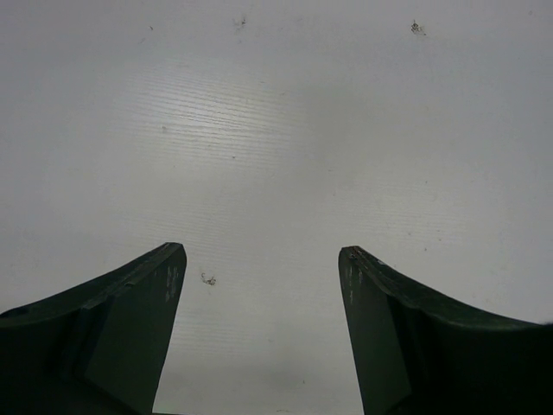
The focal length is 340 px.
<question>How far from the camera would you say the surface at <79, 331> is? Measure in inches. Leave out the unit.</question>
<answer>2.7</answer>
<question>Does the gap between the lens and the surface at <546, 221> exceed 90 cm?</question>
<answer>no</answer>
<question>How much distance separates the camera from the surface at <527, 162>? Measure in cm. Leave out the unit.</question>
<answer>38.1</answer>
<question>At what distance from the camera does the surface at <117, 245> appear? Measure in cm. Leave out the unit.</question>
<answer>33.5</answer>
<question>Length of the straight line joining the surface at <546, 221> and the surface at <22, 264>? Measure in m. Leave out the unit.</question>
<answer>0.561</answer>
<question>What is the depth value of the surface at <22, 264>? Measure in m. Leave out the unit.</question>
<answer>0.325</answer>
